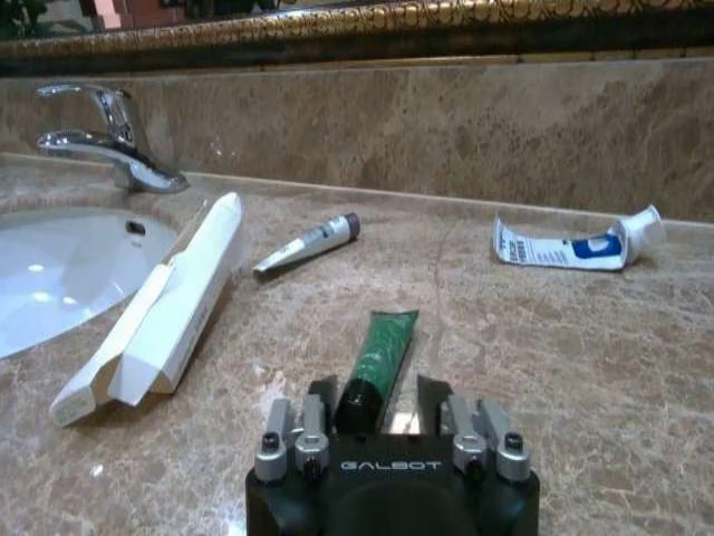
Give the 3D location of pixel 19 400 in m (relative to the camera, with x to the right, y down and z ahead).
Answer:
(-0.226, 0.061, 0.240)

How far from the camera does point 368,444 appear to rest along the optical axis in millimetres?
139

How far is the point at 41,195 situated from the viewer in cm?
61.0

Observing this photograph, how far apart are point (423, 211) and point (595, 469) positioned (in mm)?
303

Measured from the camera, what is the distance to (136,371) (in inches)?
8.65

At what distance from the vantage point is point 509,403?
0.720 ft

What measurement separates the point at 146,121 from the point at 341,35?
404 mm

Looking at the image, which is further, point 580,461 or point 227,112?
point 227,112

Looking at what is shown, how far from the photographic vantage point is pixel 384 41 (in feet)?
1.472

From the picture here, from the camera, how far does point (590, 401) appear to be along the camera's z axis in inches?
8.56

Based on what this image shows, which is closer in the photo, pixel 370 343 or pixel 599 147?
pixel 370 343

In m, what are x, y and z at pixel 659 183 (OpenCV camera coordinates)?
(0.317, -0.074, 0.384)

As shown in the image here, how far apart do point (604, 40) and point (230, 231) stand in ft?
1.289

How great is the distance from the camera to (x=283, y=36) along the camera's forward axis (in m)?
0.494

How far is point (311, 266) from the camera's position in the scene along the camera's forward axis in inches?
14.28

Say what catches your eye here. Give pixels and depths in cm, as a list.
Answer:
- thin white stick (307, 245): 36.4 cm
- small white blue-capped tube (573, 247): 35.4 cm
- dark green tube (382, 351): 23.1 cm
- long white packet (166, 308): 24.3 cm

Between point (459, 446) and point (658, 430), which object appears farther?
point (658, 430)

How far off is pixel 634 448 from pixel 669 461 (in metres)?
0.015
